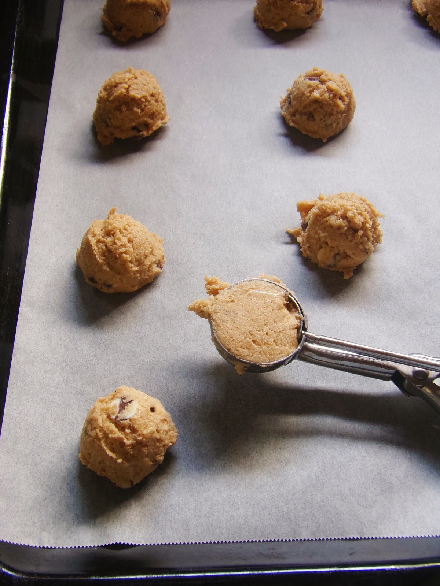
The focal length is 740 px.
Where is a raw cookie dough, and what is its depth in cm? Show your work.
Location: (251, 319)
Edges: (206, 292), (297, 346)
Span in the image = √((297 - 206)² + (346 - 292)²) = 106 px
True span ≈ 4.3 cm
Depth = focal length × true span / span in the image = 740 × 4.3 / 106 = 30.0 cm
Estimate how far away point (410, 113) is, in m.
0.39
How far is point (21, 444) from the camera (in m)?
0.30
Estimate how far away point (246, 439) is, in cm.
30.9
